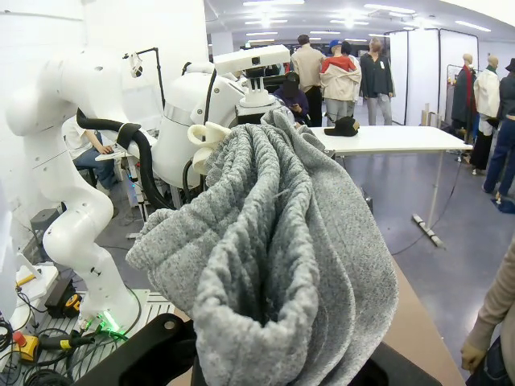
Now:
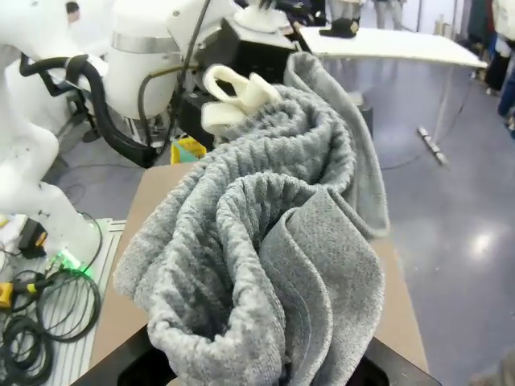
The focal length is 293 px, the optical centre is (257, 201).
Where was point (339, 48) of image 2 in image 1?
[345, 145]
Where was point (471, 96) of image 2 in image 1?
[460, 180]
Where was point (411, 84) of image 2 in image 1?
[403, 175]
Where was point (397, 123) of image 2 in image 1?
[393, 213]
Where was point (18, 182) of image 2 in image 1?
[76, 235]
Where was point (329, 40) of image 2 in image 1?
[333, 138]
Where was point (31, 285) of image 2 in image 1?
[65, 341]
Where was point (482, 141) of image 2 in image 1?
[473, 220]
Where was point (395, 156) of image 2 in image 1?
[394, 243]
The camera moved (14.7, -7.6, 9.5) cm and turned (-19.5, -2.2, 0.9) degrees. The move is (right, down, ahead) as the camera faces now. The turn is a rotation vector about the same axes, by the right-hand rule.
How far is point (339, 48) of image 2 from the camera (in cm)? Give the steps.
In image 1: (345, 145)
Lens distortion: too large to triangulate
Depth ≈ 140.0 cm
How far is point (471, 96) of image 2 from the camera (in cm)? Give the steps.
In image 1: (460, 180)
Lens distortion: too large to triangulate
Depth ≈ 257.4 cm
